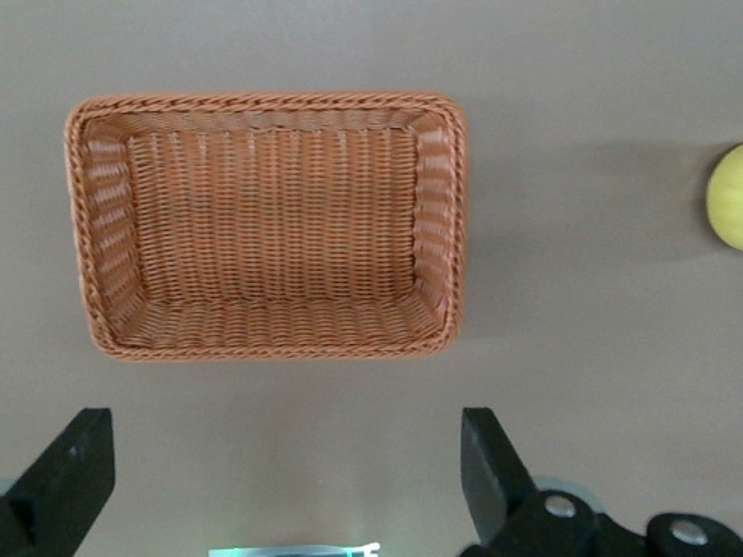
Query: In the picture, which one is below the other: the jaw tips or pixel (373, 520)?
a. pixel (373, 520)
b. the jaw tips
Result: a
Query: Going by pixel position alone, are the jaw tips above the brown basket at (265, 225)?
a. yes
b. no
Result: b
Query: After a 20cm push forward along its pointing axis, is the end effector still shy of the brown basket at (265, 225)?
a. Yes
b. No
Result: a
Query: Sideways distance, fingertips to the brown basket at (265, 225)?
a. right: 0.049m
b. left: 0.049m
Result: b
